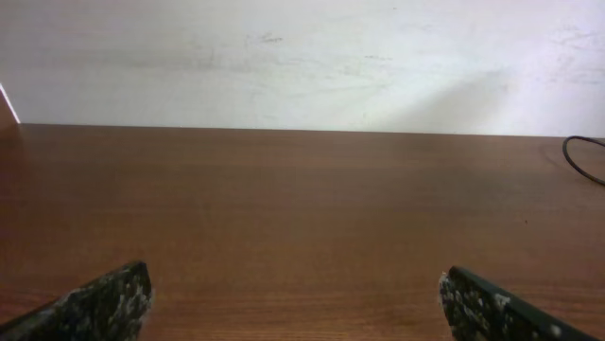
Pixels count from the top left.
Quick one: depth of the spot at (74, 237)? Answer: 342 millimeters
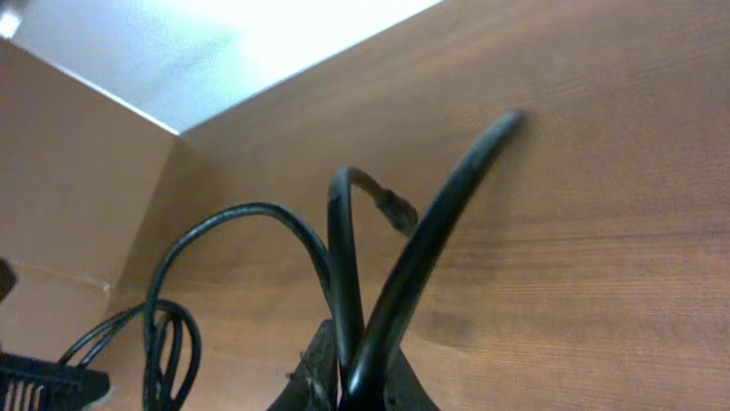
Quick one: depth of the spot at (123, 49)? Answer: 728 millimeters
